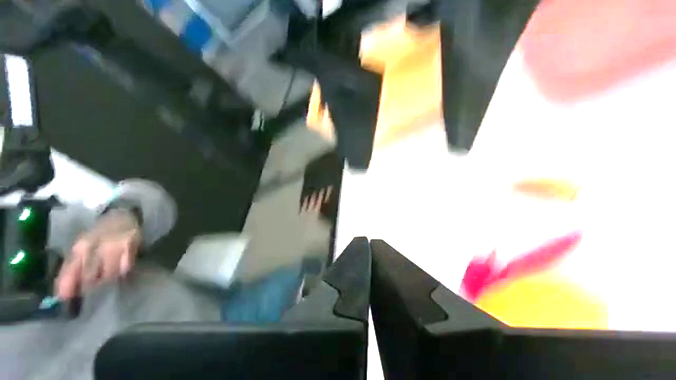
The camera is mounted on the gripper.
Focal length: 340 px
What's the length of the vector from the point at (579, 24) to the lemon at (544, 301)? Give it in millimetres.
219 mm
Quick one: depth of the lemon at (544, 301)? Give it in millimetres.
185 mm
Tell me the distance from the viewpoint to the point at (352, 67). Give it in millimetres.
192 mm
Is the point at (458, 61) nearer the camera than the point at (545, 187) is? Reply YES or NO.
YES
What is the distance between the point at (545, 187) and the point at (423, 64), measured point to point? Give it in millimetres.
288 mm
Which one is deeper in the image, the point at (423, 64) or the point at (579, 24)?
the point at (423, 64)
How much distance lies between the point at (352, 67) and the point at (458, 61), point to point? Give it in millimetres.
79 mm
